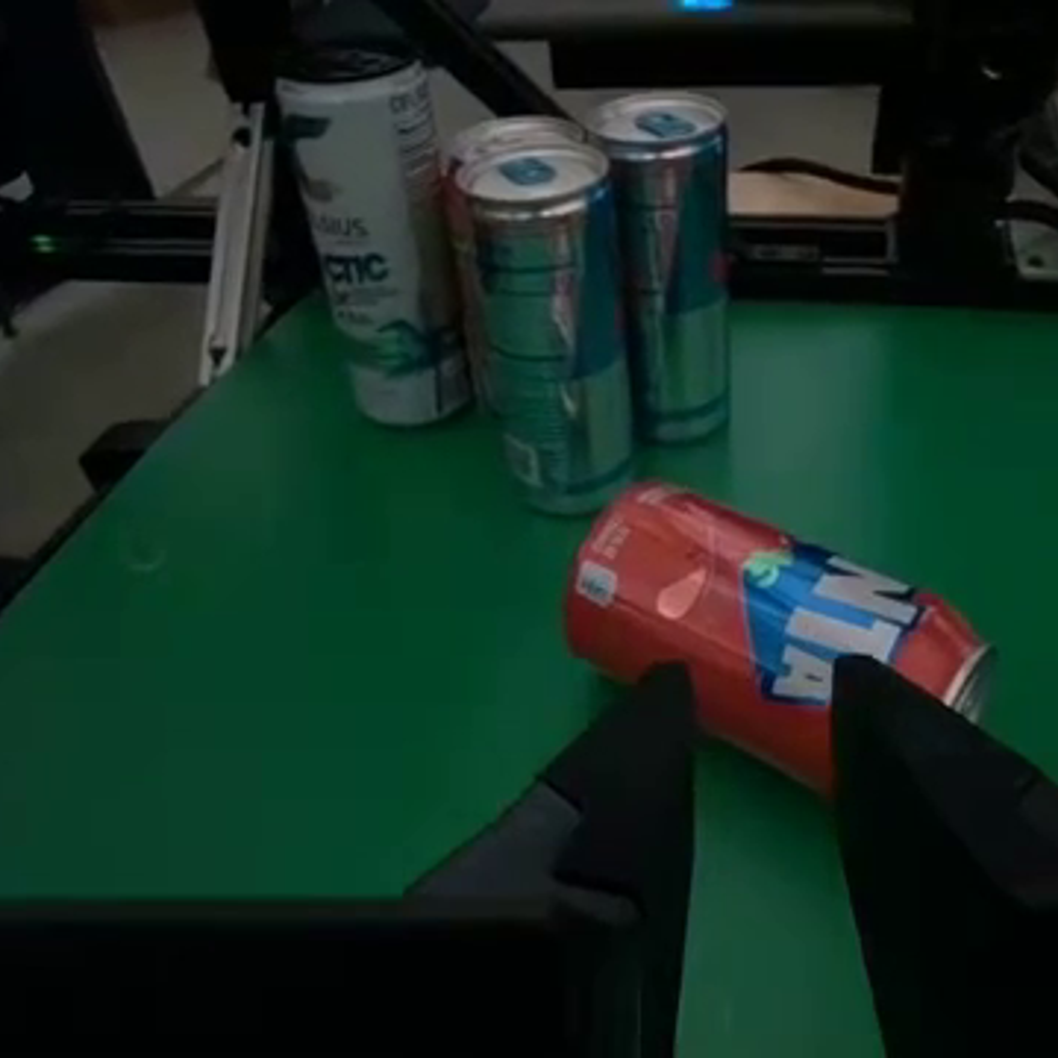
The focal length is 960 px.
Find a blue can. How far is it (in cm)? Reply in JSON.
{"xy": [659, 130], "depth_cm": 35.2}
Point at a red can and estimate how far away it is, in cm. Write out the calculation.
Position in the image: (706, 592)
Endpoints: (732, 741), (814, 546)
Size in the image = sqrt((814 - 732)**2 + (741 - 546)**2) = 212 px
Physical size ~ 6.0 cm
Depth = focal length * physical size / size in the image = 960 * 6.0 / 212 = 27.2 cm
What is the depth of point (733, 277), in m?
0.52
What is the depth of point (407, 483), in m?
0.42
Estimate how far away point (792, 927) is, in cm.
25.6
